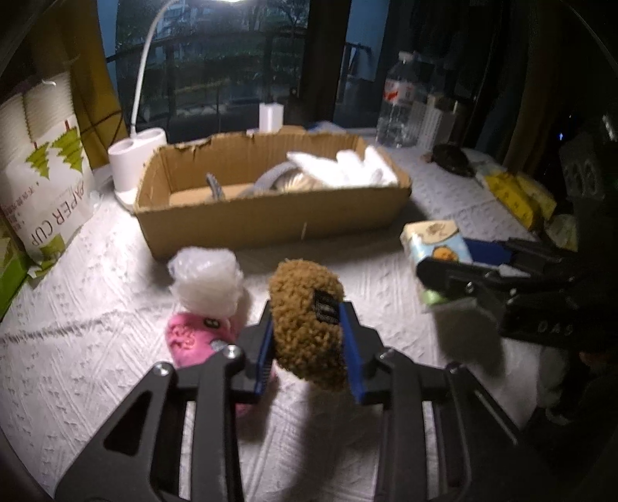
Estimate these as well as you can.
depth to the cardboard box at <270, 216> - 19.1 centimeters
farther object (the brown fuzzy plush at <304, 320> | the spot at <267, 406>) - the spot at <267, 406>
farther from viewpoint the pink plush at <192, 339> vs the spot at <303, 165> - the spot at <303, 165>
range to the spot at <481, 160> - 43.4 centimeters
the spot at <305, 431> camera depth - 11.7 centimeters
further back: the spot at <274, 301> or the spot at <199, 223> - the spot at <199, 223>
